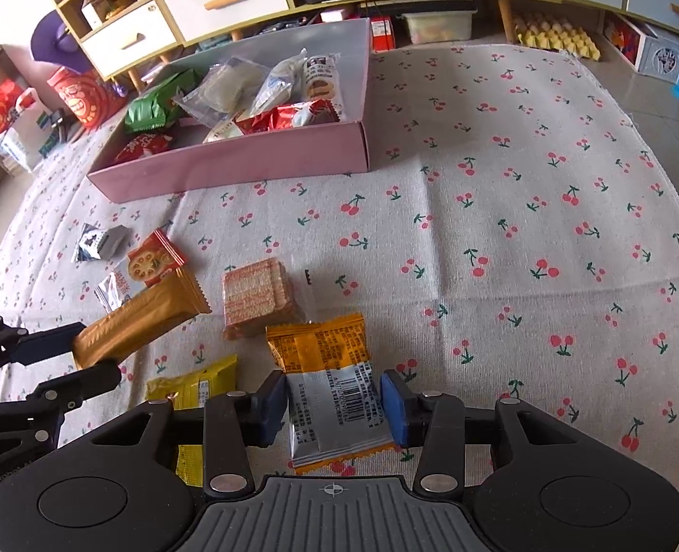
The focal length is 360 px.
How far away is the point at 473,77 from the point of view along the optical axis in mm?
281

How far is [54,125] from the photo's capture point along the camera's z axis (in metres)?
1.170

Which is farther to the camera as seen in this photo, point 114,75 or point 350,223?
point 114,75

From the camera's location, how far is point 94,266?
0.260 metres

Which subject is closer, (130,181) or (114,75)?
(130,181)

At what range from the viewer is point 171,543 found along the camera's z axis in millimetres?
38

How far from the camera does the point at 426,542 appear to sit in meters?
0.041

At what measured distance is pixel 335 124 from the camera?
0.208 meters

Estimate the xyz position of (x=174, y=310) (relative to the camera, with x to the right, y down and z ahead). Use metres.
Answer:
(-0.089, 0.018, 0.178)

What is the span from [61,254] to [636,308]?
474 millimetres

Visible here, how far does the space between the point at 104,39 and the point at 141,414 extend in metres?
1.361

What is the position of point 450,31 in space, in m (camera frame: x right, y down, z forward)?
(0.331, -0.736, 0.859)

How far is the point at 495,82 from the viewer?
27.1cm

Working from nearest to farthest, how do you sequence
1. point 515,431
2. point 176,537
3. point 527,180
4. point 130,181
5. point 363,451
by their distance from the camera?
point 176,537, point 515,431, point 363,451, point 527,180, point 130,181

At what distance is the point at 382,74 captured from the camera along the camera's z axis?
1.004 ft

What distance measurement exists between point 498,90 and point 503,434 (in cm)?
29.7

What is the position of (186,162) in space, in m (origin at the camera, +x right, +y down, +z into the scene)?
(-0.115, -0.086, 0.244)

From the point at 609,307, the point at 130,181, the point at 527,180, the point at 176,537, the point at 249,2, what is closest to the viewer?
the point at 176,537

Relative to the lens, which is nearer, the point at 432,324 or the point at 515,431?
the point at 515,431

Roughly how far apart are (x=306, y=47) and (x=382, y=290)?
0.957ft

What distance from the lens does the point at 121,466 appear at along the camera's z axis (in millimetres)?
53

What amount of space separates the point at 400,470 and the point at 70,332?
0.203 metres

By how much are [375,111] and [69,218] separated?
0.340m
